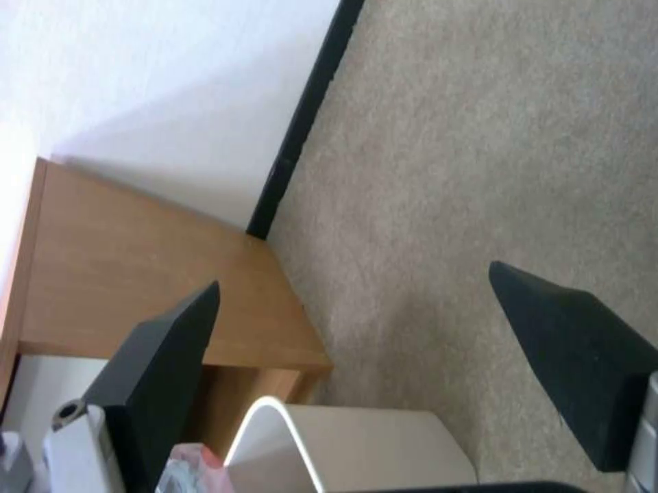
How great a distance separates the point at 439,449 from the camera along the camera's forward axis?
400 millimetres

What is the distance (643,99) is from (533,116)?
11.1cm

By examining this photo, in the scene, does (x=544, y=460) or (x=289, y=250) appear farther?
(x=289, y=250)

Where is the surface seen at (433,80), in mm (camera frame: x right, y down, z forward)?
(180, -214, 582)

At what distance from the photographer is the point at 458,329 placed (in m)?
0.479

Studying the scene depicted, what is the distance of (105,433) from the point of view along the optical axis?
7.0 centimetres

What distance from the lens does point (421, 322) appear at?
0.517 m

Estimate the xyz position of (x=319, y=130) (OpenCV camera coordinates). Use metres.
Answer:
(-0.024, -0.194, 0.760)

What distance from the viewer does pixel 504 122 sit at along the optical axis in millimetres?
485

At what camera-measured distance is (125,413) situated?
72mm

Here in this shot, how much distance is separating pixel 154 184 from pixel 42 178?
0.580ft

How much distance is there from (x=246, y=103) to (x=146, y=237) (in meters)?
0.283

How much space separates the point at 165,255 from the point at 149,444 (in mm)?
507

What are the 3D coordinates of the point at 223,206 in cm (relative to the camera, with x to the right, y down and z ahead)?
(-23.9, -6.2, 74.3)

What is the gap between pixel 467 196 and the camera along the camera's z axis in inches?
19.83

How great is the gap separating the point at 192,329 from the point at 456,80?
559 millimetres

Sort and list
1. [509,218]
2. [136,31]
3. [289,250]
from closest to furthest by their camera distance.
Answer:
[509,218] → [136,31] → [289,250]

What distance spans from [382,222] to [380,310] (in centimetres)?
12.0

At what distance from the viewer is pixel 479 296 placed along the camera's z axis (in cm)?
46.7

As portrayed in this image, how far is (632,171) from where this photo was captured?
0.378 meters

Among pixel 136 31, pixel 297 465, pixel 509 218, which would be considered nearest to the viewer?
pixel 297 465

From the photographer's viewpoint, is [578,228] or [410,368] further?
[410,368]

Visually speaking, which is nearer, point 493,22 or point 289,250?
point 493,22
